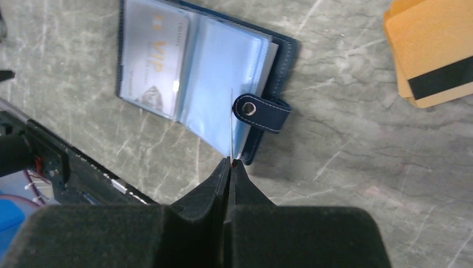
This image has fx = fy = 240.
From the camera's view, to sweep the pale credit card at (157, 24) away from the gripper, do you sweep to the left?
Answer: yes
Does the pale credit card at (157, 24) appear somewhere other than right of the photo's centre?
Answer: yes
